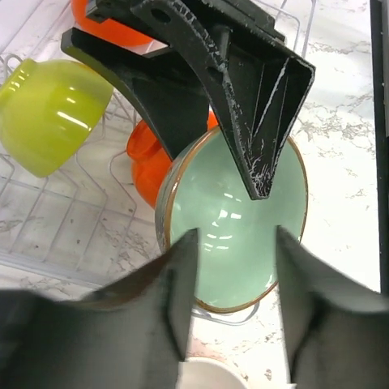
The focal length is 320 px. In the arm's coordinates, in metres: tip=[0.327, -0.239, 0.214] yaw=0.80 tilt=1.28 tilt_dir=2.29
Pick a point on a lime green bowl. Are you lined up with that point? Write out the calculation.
Lime green bowl: pixel (49, 113)
Spot straight below the gripper: (213, 260)
Error right in the image: about -0.129 m
Error up in the image: about 0.114 m
Image right, in the arm's axes = (cos(yaw), sin(yaw)) = (cos(0.80), sin(0.80)) = (0.697, 0.717)
Image up, in the arm's axes = (-sin(yaw), cos(yaw)) = (-0.717, 0.697)
Move = error right * image right + error up * image up = -0.129 * (0.697, 0.717) + 0.114 * (-0.717, 0.697) = (-0.172, -0.013) m
New position = tip + move = (0.327, -0.239) + (-0.172, -0.013) = (0.155, -0.252) m
Distance to move = sqrt((-0.172)^2 + (-0.013)^2) = 0.172 m
Lined up (within 0.02 m)? 0.172 >= 0.02, so no
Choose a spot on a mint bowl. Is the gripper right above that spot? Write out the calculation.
Mint bowl: pixel (235, 219)
Spot straight below the gripper: (213, 260)
Error right in the image: about 0.014 m
Error up in the image: about 0.029 m
Image right, in the arm's axes = (cos(yaw), sin(yaw)) = (cos(0.80), sin(0.80)) = (0.697, 0.717)
Image up, in the arm's axes = (-sin(yaw), cos(yaw)) = (-0.717, 0.697)
Move = error right * image right + error up * image up = 0.014 * (0.697, 0.717) + 0.029 * (-0.717, 0.697) = (-0.011, 0.030) m
New position = tip + move = (0.327, -0.239) + (-0.011, 0.030) = (0.316, -0.209) m
Distance to move = sqrt((-0.011)^2 + 0.030^2) = 0.032 m
Lined up (within 0.02 m)? 0.032 >= 0.02, so no
